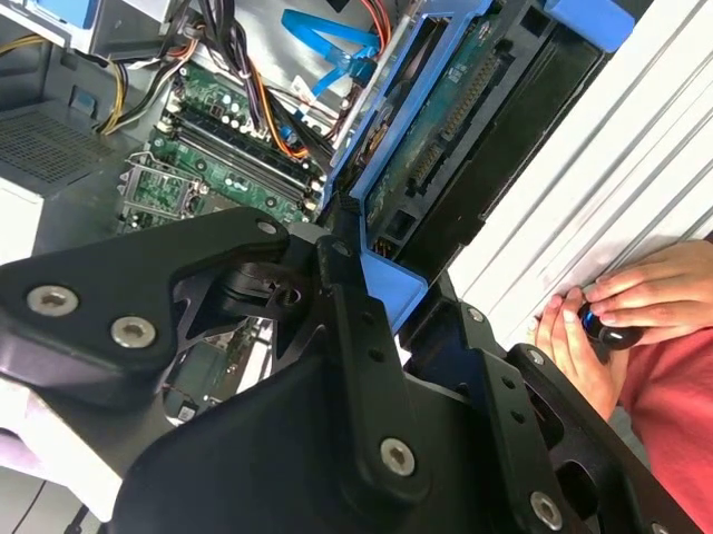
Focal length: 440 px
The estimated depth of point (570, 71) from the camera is 10.5 centimetres.
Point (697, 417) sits 56.1 centimetres from the camera.
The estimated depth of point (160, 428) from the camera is 7.0 centimetres.
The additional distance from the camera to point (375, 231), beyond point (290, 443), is 6.5 centimetres.
